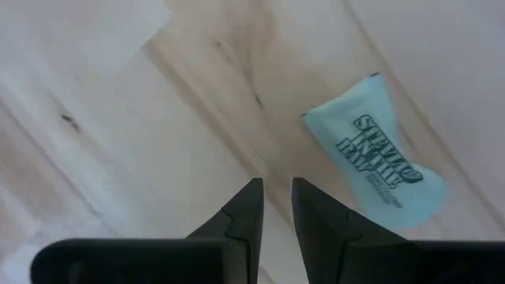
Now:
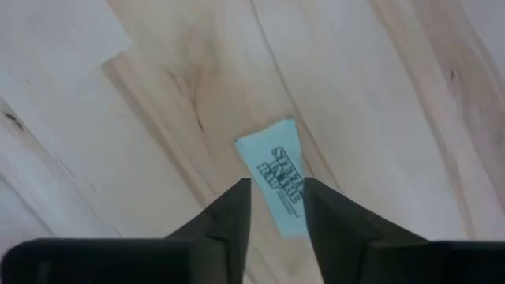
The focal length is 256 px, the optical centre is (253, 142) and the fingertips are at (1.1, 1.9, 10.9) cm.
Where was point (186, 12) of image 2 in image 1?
out of view
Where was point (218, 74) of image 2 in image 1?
[274, 34]
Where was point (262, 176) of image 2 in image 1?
[343, 157]
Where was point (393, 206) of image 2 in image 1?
out of view
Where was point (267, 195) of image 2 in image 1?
[351, 180]
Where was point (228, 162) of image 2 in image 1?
[295, 141]
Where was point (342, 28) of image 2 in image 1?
out of view
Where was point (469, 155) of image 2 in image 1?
out of view
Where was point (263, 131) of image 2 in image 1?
[339, 97]
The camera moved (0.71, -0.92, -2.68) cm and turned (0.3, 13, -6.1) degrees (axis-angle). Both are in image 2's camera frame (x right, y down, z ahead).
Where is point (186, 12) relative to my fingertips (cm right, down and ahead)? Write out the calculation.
Same point in image 1: out of view, so can't triangulate
Depth ~ 12.3 cm
Right of the camera = (x - centre x) * depth / focal length = (186 - 253) * 12.3 / 256 = -3.2 cm
Down from the camera = (y - centre y) * depth / focal length = (12 - 142) * 12.3 / 256 = -6.2 cm
From the fingertips = (right, down, depth) - fingertips = (-3.2, -6.2, 12.3) - (1.1, 1.9, 10.9) = (-4.3, -8.1, 1.4) cm
Would the fingertips close on that exact spot? no
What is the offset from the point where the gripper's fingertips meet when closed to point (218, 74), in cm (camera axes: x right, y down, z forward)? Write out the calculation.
Same point in image 1: (274, 34)
Lens distortion: small
Without the rotation = (274, 34) rotated by (-0.3, -13, 6.1) degrees = (227, 35)
Parallax in y = 35 - 74 = -39 px
Pixels from centre = 35 - 142 = -107 px
Depth = (focal length * move down - pixels from centre * move ahead) / parallax = (256 * (-0.92) - (-107) * (-2.68)) / (-39) = (-235.52 - 286.76) / (-39) = -522.28 / (-39) = 13.4 cm
Right of the camera = (x - centre x) * depth / focal length = (218 - 253) * 13.4 / 256 = -1.8 cm
Down from the camera = (y - centre y) * depth / focal length = (74 - 142) * 13.4 / 256 = -3.6 cm
From the fingertips = (right, down, depth) - fingertips = (-1.8, -3.6, 13.4) - (1.1, 1.9, 10.9) = (-2.9, -5.5, 2.5) cm
Would the fingertips close on that exact spot? no
